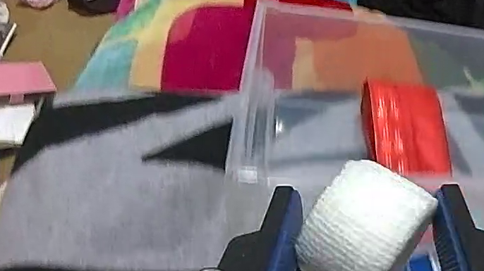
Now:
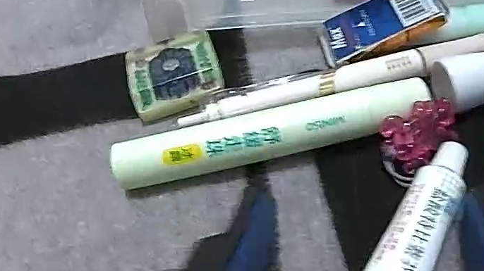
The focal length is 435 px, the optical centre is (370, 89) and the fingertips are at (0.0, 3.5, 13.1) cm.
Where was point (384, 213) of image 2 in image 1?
out of view
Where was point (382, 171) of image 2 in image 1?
out of view
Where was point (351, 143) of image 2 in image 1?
out of view
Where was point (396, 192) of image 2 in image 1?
out of view
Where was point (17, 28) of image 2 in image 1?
[92, 215]
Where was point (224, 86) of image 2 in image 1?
out of view
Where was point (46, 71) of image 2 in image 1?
out of view
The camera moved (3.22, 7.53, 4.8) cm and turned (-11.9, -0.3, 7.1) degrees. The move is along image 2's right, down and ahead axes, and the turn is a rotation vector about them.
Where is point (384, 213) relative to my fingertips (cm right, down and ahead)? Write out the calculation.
Match in image 1: out of view, so can't triangulate
Depth by eye: about 12.9 cm
Right of the camera = (x - centre x) * depth / focal length = (384 - 370) * 12.9 / 435 = 0.4 cm
Down from the camera = (y - centre y) * depth / focal length = (213 - 89) * 12.9 / 435 = 3.7 cm
Offset = (right, down, depth) - fingertips = (0.4, 3.7, 12.9) - (0.0, 3.5, 13.1) = (0.4, 0.2, -0.2) cm
Is that point where the fingertips would close? yes
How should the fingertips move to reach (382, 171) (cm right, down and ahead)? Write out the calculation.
Match in image 1: out of view, so can't triangulate
Depth by eye: about 14.0 cm
Right of the camera = (x - centre x) * depth / focal length = (382 - 370) * 14.0 / 435 = 0.4 cm
Down from the camera = (y - centre y) * depth / focal length = (171 - 89) * 14.0 / 435 = 2.6 cm
Offset = (right, down, depth) - fingertips = (0.4, 2.6, 14.0) - (0.0, 3.5, 13.1) = (0.4, -0.9, 0.9) cm
Is that point where the fingertips would close? maybe
